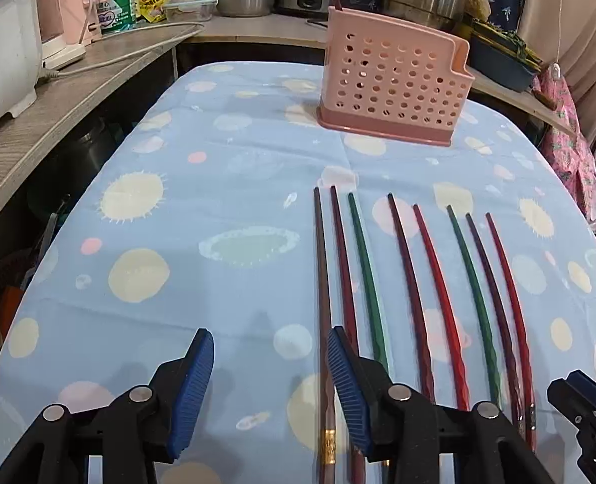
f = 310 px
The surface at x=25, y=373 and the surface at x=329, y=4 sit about 41 in from each other.
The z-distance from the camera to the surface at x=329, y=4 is 28 in.
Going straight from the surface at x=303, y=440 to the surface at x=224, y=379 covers 2 in.
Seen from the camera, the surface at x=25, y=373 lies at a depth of 5 in.
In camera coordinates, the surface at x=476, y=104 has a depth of 21 in.
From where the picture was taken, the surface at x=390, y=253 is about 10 in away.
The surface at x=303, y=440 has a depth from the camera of 6 in.
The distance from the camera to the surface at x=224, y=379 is 7 in.
